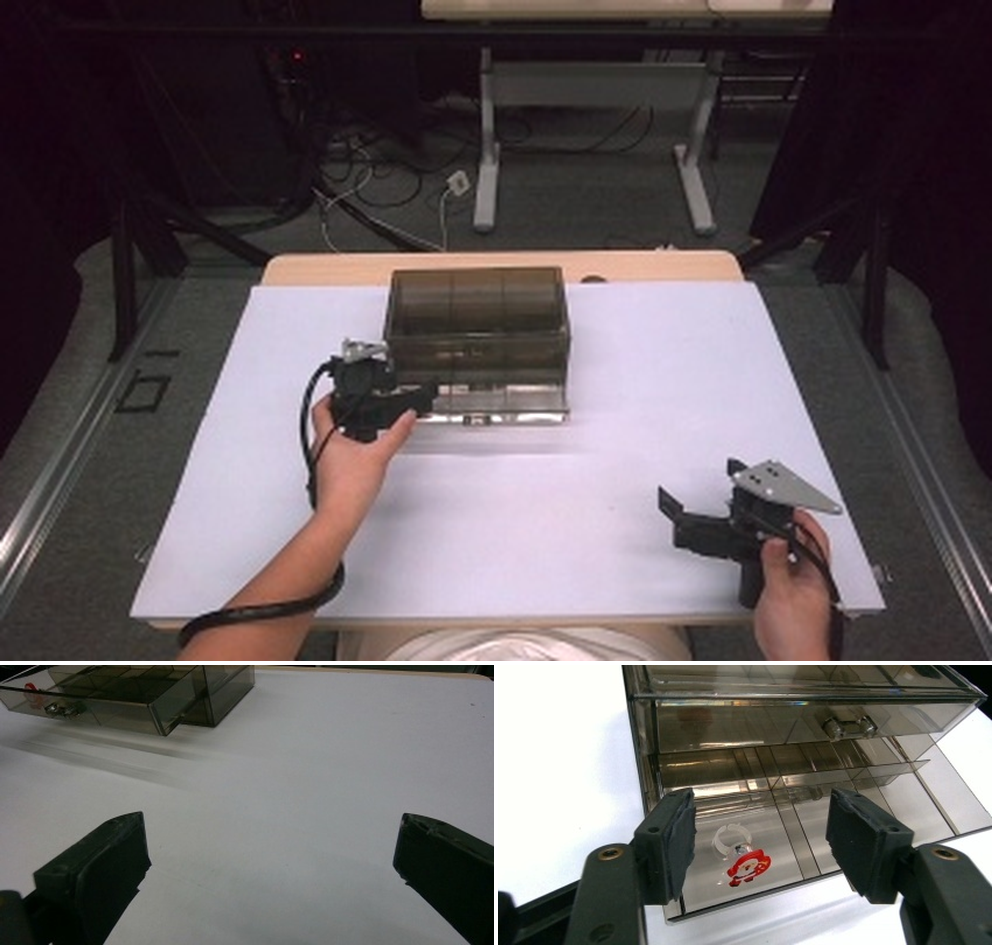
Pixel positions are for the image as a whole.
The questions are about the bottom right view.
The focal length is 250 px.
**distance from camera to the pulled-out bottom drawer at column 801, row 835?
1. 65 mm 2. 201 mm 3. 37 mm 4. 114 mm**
2

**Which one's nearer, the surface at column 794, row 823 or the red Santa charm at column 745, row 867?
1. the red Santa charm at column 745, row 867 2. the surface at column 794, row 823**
1

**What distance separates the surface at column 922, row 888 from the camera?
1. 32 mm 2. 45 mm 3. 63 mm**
3

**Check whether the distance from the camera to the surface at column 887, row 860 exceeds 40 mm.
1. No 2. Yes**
2

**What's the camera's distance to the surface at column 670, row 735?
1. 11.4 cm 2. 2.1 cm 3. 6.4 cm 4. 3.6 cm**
1

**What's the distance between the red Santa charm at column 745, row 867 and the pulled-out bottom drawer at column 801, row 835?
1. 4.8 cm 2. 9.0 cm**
2

